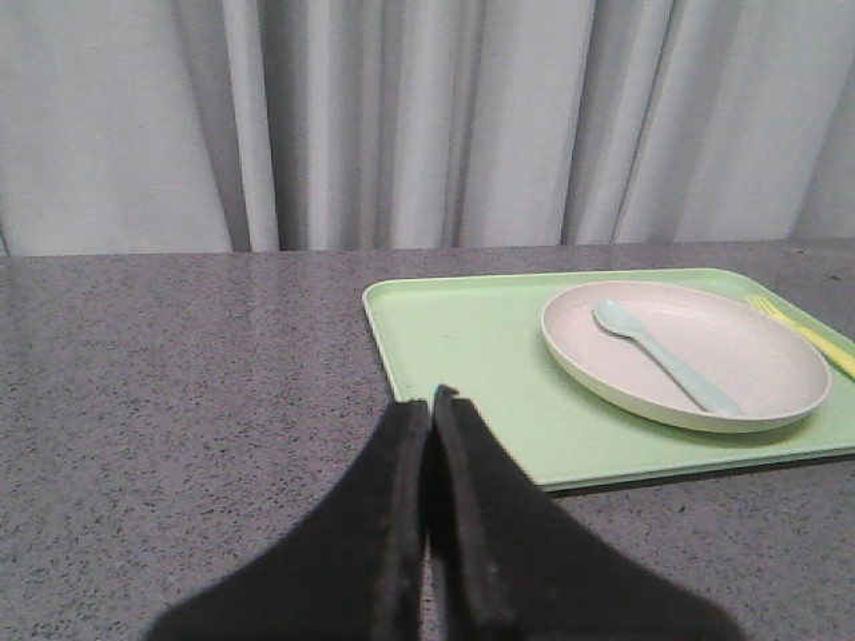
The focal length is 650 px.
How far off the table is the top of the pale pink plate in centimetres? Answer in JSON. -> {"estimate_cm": 3.0}
